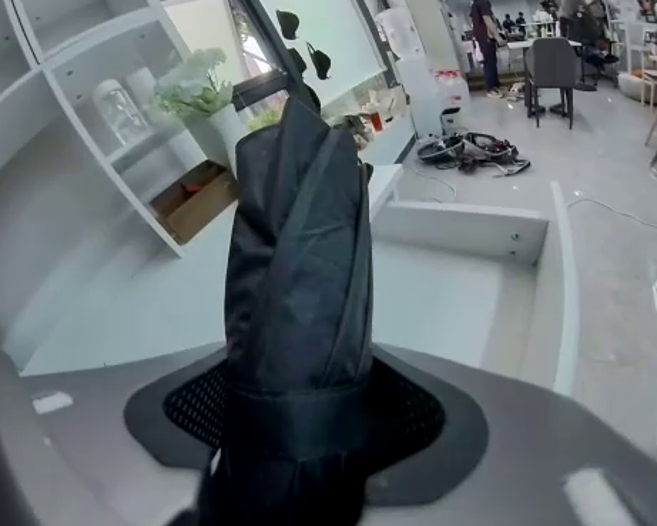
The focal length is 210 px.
<question>What's the range from the camera to the point at (x=188, y=315)? Roughly is fine. Don't use digits.</question>
<answer>Thirty centimetres.</answer>
<question>What is the distance between the point at (x=445, y=113) and the point at (x=188, y=315), measured point to point? Roughly is fine. Don't use digits.</question>
<answer>Two hundred thirty-six centimetres.</answer>
<question>Is distance camera to the point at (x=445, y=113) smaller than 300 centimetres?</question>
<answer>Yes.</answer>
<question>What is the range offset of the point at (x=418, y=103) behind the point at (x=250, y=47)? Roughly is fine. Don't use digits.</question>
<answer>Seventy-four centimetres.</answer>
<question>How far from the camera would you say the point at (x=270, y=230) is? Roughly is fine. Don't use digits.</question>
<answer>Eight centimetres.</answer>
<question>What distance is the point at (x=462, y=151) from the camera at? Roughly is fine. Don't use digits.</question>
<answer>One hundred twenty-nine centimetres.</answer>
<question>For this image, determine the depth of the point at (x=376, y=54). Roughly is fine. Don't use digits.</question>
<answer>One hundred seventy-one centimetres.</answer>
